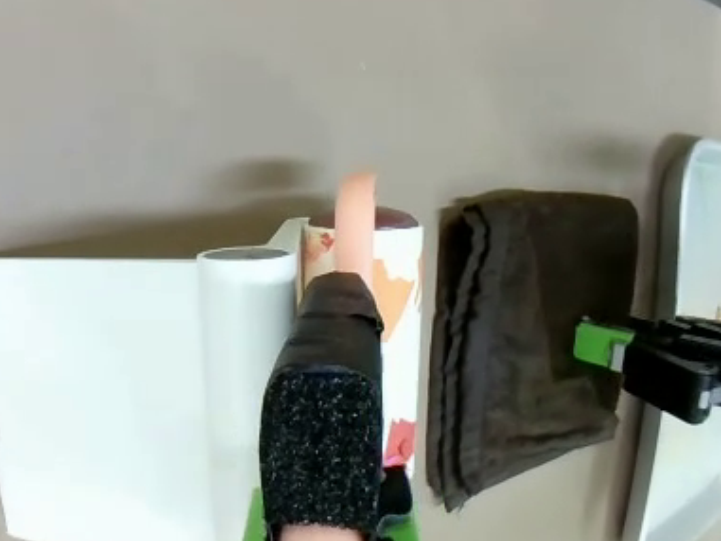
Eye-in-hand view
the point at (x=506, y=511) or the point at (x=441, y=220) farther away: the point at (x=506, y=511)
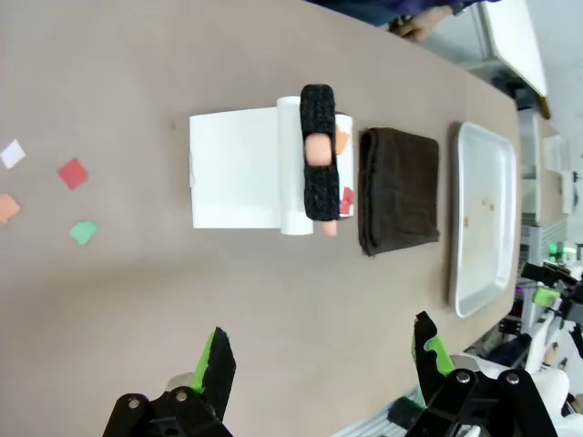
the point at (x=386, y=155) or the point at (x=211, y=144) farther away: the point at (x=386, y=155)
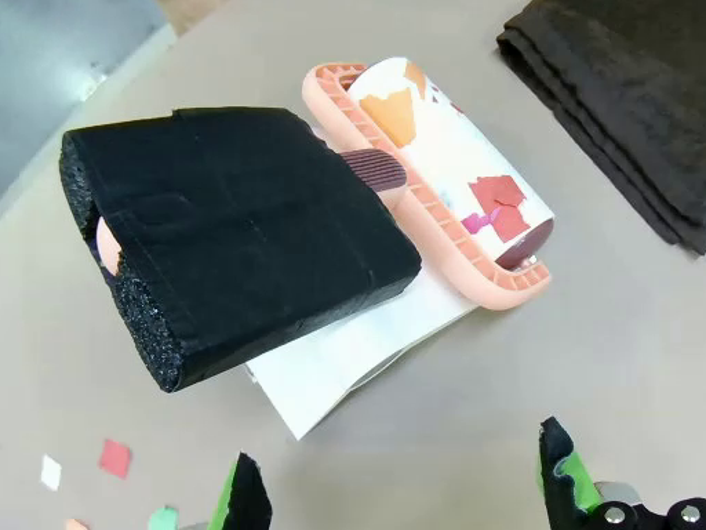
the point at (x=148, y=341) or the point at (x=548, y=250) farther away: the point at (x=548, y=250)
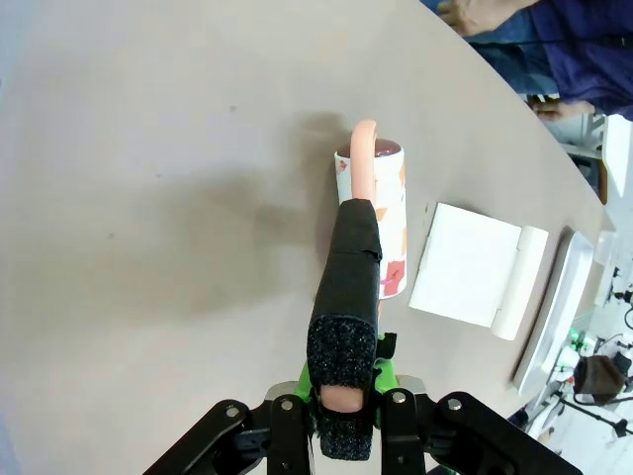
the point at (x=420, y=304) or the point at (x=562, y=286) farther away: the point at (x=562, y=286)
